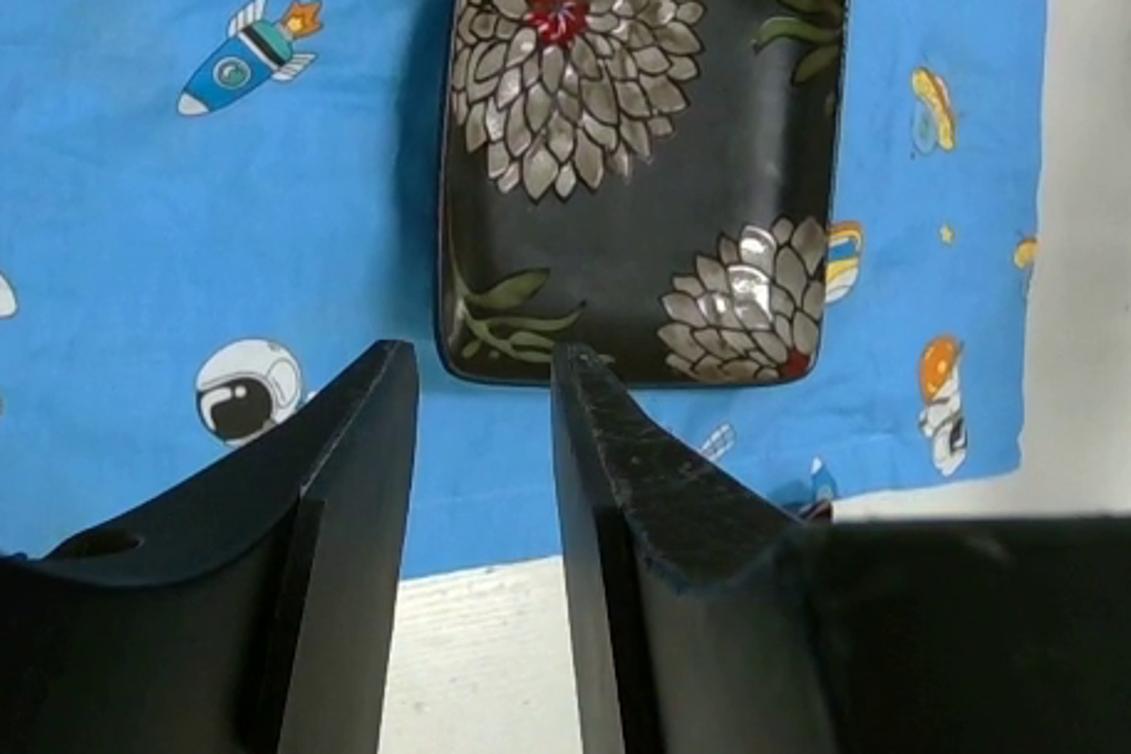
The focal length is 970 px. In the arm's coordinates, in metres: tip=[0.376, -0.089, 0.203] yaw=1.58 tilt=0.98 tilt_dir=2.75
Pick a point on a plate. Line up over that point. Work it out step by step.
Plate: pixel (648, 55)
Spot straight below the gripper: (200, 296)
Offset right in the picture ≈ 0.174 m
Offset up in the picture ≈ 0.090 m
Picture right, in the arm's axes = (cos(yaw), sin(yaw)) = (cos(1.58), sin(1.58)) = (-0.009, 1.000)
Picture up, in the arm's axes = (-sin(yaw), cos(yaw)) = (-1.000, -0.009)
Move = offset right × picture right + offset up × picture up = 0.174 × (-0.009, 1.000) + 0.090 × (-1.000, -0.009) = (-0.092, 0.173) m
Goal = tip + move = (0.376, -0.089) + (-0.092, 0.173) = (0.284, 0.084) m
Length of the move = √((-0.092)² + 0.173²) = 0.196 m
Lined up already (within 0.02 m)? 0.196 ≥ 0.02, so no
